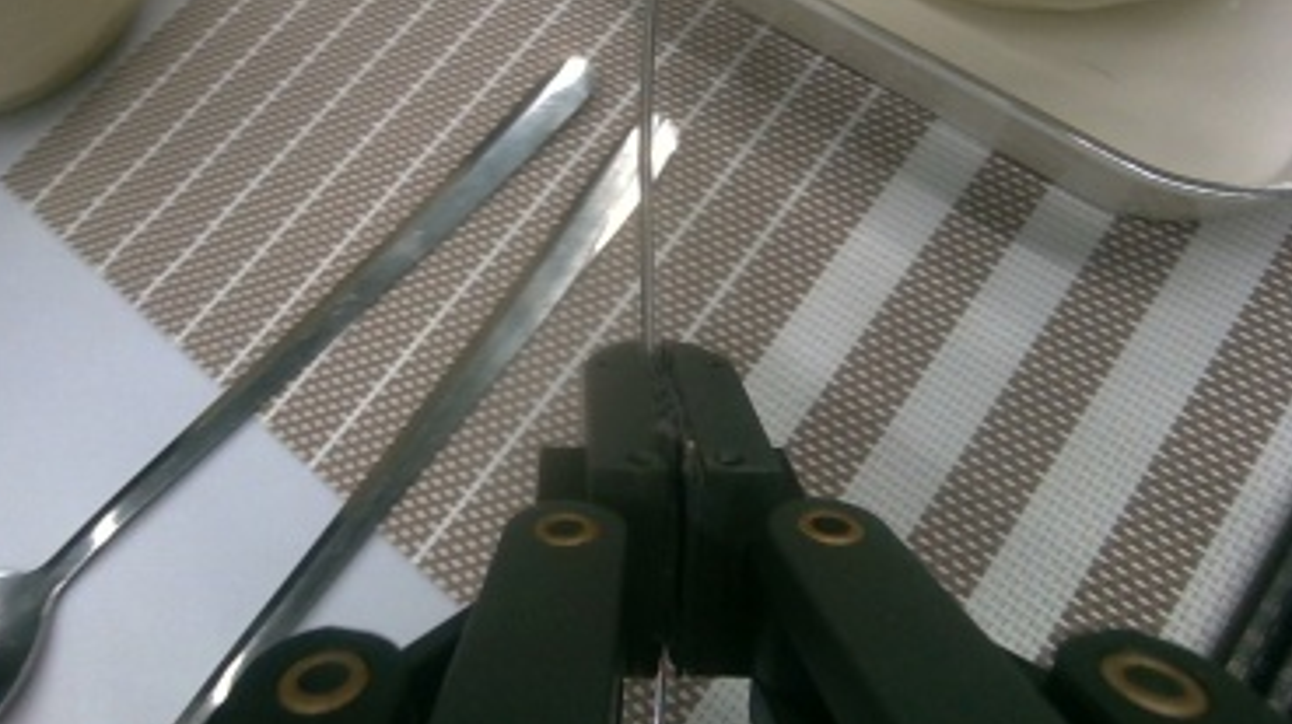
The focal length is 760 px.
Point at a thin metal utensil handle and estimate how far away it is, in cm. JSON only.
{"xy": [558, 96], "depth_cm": 14.8}
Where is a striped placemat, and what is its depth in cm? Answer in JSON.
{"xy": [1031, 365], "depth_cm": 12.1}
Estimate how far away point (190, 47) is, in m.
0.17
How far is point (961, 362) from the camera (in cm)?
12.3
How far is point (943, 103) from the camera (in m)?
0.13
